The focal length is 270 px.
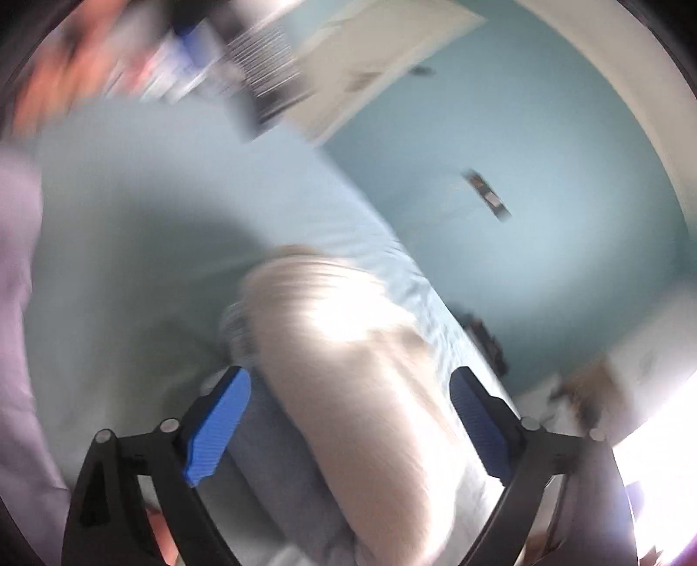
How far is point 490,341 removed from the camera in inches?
58.90

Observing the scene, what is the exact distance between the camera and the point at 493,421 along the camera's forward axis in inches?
2.71

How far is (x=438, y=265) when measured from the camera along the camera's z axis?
166.2 cm

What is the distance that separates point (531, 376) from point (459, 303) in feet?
2.61

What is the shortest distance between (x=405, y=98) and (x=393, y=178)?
622 mm

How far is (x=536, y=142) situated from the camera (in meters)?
1.19

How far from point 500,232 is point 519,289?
0.38 metres

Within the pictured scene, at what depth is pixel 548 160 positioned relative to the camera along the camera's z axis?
119.5 cm

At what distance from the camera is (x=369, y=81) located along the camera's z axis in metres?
1.48

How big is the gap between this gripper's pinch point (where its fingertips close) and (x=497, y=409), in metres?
0.07

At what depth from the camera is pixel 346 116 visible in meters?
1.64

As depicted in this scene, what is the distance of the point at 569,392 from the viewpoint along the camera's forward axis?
4.138 ft

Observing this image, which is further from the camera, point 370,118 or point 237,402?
point 370,118

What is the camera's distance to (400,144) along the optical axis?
1563 millimetres

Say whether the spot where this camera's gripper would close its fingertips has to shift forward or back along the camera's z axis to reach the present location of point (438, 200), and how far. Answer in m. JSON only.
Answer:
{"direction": "forward", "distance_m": 1.434}

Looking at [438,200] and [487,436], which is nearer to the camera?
[487,436]

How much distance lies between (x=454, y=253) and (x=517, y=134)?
36.93 inches

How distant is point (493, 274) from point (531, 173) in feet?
2.39

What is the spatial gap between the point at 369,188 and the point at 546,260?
1.28m

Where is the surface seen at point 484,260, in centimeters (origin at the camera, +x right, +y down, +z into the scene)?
(85.3, -23.6, 153.9)

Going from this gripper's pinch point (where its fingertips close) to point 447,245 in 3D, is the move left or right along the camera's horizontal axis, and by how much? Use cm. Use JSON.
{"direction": "right", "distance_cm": 61.9}

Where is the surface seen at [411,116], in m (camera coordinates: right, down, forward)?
(0.418, -1.223, 1.481)

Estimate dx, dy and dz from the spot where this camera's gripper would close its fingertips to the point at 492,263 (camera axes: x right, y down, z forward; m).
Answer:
(0.900, -0.256, 1.396)

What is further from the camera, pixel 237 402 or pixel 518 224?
pixel 518 224

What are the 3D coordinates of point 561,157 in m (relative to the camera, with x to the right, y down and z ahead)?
(1.357, -0.898, 1.142)
